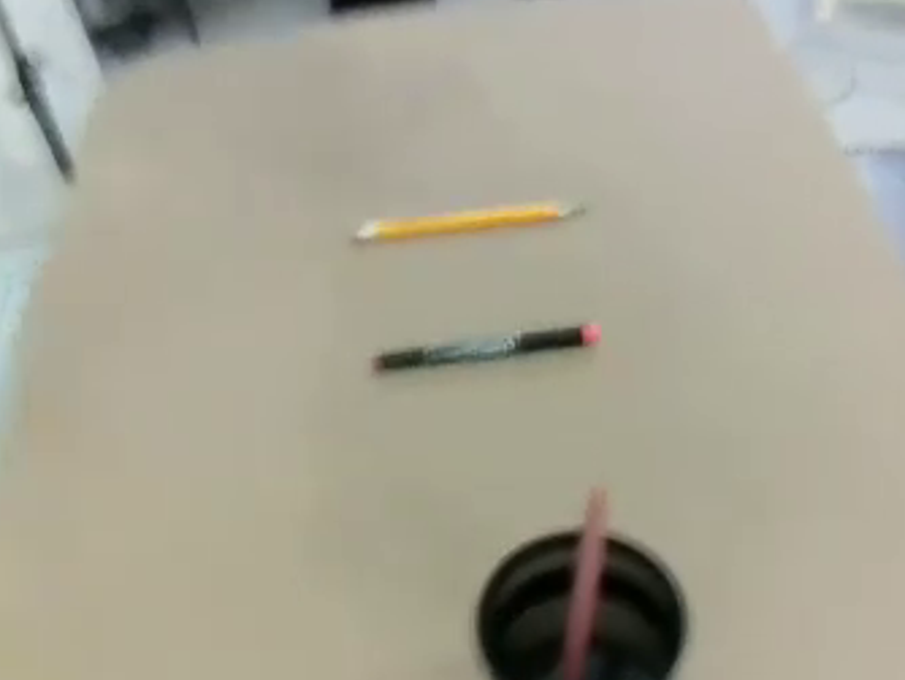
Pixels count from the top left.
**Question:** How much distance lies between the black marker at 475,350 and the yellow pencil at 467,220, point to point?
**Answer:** roughly 12.0 centimetres

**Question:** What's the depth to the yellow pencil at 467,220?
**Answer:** roughly 64.7 centimetres

